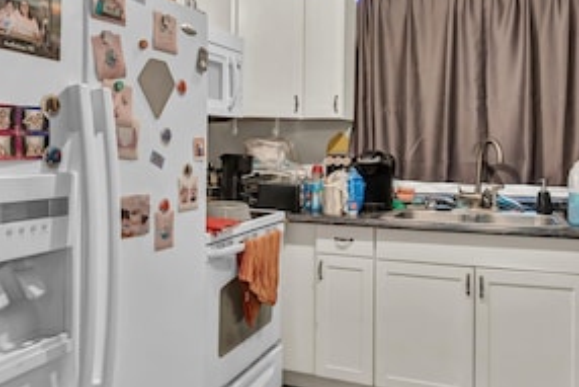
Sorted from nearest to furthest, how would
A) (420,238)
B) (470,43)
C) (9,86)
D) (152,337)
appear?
1. (9,86)
2. (152,337)
3. (420,238)
4. (470,43)

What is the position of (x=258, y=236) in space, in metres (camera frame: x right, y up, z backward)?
(-0.14, -0.18, -2.56)

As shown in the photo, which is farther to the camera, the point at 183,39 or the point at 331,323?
the point at 331,323

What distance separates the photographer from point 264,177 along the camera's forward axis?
325cm

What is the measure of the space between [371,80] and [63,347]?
2709 millimetres

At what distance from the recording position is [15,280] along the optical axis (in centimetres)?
114

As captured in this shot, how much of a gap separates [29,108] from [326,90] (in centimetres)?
244

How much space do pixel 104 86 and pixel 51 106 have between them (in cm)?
17

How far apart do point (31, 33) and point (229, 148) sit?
2634 millimetres

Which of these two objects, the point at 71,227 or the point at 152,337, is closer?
the point at 71,227

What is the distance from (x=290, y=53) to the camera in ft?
10.9

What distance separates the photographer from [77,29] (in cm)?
122

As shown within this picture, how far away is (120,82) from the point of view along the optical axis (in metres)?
1.34

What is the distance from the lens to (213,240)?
2246mm

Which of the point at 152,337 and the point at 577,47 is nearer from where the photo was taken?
the point at 152,337

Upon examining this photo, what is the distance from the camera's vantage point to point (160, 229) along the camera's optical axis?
5.07ft

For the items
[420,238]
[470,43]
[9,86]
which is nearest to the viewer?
[9,86]

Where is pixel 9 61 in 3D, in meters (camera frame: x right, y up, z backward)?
(-0.53, 0.25, -1.05)

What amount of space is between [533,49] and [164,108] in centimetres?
245

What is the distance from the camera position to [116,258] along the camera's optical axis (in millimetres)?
1275

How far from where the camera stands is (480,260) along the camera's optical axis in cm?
263

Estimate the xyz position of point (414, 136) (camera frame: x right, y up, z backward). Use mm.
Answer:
(764, 356, -3460)

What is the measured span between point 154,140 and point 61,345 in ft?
1.82
